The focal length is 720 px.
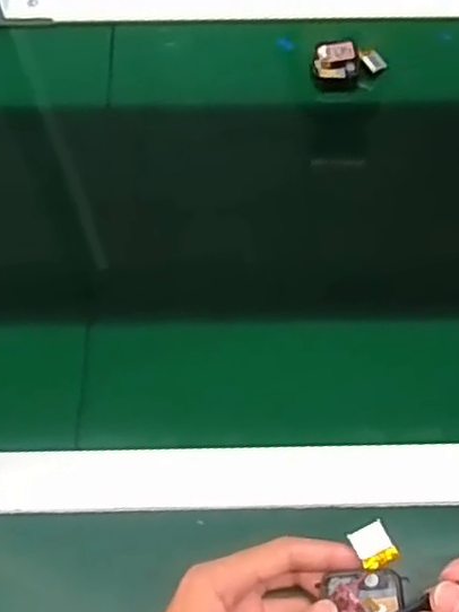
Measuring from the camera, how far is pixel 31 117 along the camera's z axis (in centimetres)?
77.6

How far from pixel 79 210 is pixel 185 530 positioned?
0.531 m

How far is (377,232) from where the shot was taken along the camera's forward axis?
4.271 ft

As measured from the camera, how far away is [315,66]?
25.14 inches

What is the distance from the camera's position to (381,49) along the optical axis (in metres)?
0.636

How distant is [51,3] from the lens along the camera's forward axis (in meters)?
0.691

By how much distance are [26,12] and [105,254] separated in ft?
1.169

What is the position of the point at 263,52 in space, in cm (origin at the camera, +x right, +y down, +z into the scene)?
(3.1, -20.5, 64.8)

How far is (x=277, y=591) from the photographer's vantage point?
0.378 metres

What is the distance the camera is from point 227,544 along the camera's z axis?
42.8cm

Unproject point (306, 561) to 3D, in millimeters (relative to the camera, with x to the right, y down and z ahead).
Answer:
(40, 134, 354)

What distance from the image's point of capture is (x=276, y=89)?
636 mm

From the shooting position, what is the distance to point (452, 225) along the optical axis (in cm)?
133.2

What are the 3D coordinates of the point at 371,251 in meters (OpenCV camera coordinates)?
(0.256, -0.090, 1.308)
